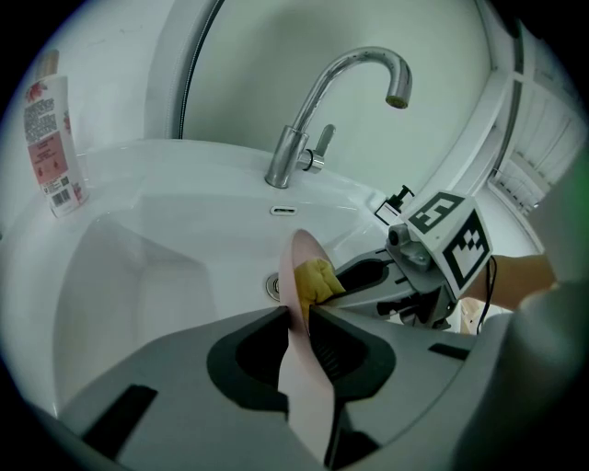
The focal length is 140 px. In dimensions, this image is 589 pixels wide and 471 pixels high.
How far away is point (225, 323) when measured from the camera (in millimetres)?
67

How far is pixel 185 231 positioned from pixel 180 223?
0.02 m

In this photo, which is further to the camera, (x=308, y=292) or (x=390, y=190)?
(x=390, y=190)

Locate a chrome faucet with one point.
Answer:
(286,155)

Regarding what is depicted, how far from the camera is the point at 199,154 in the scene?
0.619 ft

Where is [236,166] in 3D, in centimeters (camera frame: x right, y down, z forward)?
(-11.3, -13.1, 23.4)

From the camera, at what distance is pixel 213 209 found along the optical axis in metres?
0.19

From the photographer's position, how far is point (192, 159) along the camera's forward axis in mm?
187

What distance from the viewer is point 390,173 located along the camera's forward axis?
0.62 metres

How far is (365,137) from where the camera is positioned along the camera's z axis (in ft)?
1.43

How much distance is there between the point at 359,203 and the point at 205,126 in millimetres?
516

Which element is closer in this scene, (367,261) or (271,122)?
(367,261)

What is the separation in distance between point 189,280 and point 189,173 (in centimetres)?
17.5

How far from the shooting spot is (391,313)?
0.11 m

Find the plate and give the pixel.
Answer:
(300,367)

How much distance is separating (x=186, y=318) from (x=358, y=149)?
680 mm

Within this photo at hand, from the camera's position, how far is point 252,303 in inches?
9.11

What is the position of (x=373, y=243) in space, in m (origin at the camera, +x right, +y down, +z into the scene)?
(0.229, 0.021, 0.390)
